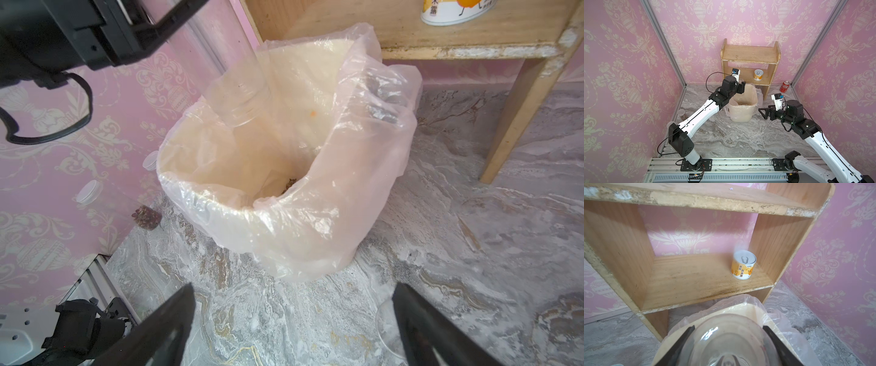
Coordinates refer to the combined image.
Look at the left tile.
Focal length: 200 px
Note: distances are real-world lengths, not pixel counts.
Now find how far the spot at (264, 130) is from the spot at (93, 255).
about 0.696m
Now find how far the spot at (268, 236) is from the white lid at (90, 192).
about 0.556m
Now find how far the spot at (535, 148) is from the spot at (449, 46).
about 0.265m
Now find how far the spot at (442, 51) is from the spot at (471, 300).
about 0.296m
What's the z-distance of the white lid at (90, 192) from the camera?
about 0.468m
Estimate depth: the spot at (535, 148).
about 0.334m
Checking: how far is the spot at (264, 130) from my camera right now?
about 0.348m
